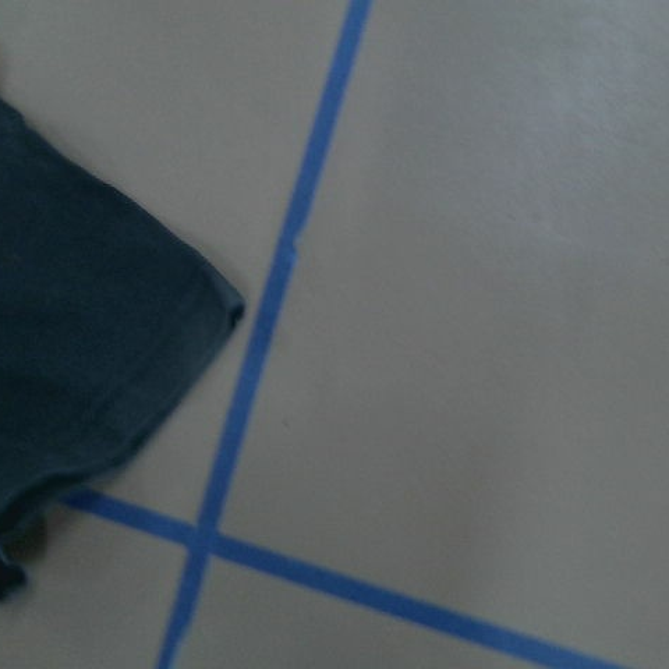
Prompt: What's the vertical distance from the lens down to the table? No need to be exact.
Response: 28 centimetres.

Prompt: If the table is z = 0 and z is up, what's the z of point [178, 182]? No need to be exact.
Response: 0 centimetres.

